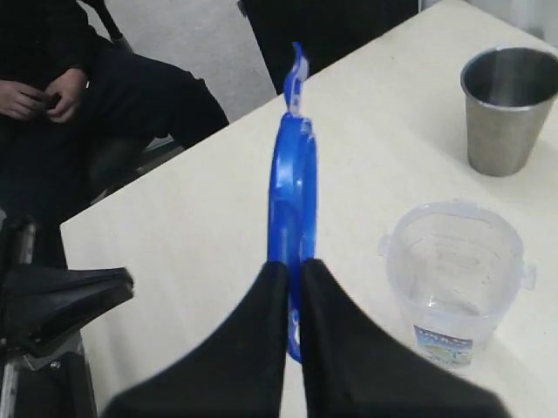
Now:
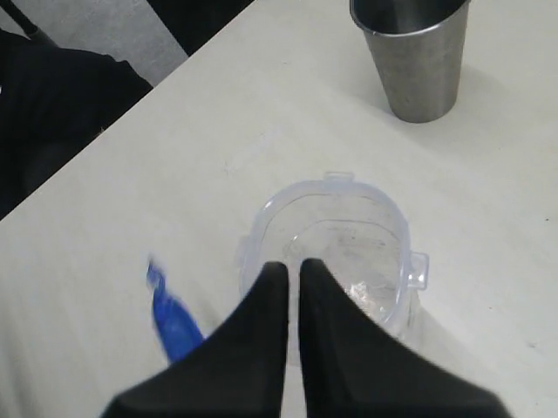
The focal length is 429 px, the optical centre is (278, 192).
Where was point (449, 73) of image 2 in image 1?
[528, 140]
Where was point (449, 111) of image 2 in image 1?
[518, 171]
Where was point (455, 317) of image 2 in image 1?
[512, 336]
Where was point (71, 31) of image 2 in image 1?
[135, 41]
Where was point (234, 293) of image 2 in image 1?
hidden
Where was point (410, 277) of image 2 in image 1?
[521, 282]
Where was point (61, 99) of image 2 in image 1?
[141, 103]
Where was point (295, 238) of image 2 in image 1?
[414, 245]
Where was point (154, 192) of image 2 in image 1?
[250, 197]
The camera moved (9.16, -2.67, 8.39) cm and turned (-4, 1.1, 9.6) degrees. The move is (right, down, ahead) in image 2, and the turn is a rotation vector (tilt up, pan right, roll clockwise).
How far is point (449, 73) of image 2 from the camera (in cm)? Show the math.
Match in image 1: (528, 140)
Lens distortion: small
With the camera's turn undone = (528, 140) rotated by (4, -1.1, -9.6) degrees = (506, 70)
Shift in x = 506 - 449 = 57 px
Pixels from centre = 506 - 278 = 228 px
Depth = (focal length × move right - pixels from centre × move ahead) / shift = (429 × 9.16 - 228 × 8.39) / 57 = (3929.64 - 1912.92) / 57 = 2016.72 / 57 = 35.4 cm
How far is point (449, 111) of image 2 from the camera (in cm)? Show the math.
Match in image 1: (518, 171)
Lens distortion: small
With the camera's turn undone = (518, 171) rotated by (4, -1.1, -9.6) degrees = (500, 102)
Shift in x = 500 - 449 = 51 px
Pixels from centre = 500 - 278 = 222 px
Depth = (focal length × move right - pixels from centre × move ahead) / shift = (429 × 9.16 - 222 × 8.39) / 51 = (3929.64 - 1862.58) / 51 = 2067.06 / 51 = 40.5 cm
